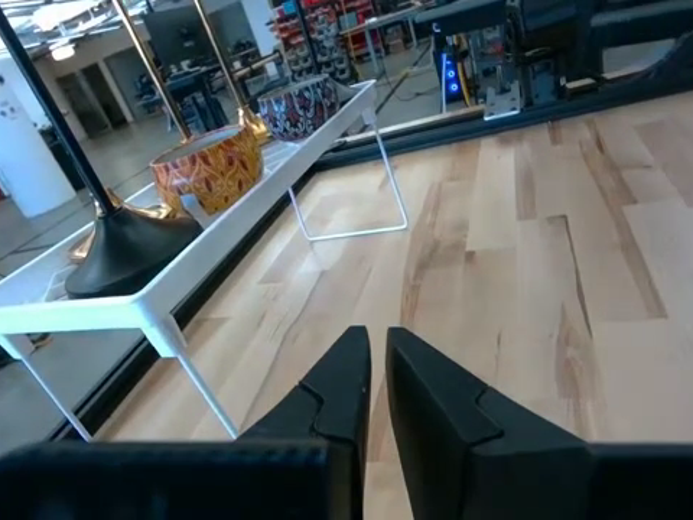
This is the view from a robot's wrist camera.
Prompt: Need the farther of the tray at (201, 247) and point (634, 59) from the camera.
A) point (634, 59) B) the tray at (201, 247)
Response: A)

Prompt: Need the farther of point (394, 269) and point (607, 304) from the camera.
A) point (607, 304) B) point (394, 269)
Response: B)

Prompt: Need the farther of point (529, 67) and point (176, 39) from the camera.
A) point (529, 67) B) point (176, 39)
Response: B)

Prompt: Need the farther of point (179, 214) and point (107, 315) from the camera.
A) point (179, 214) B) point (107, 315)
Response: A)

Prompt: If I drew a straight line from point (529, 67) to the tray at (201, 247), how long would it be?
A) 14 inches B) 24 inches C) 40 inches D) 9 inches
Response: B)

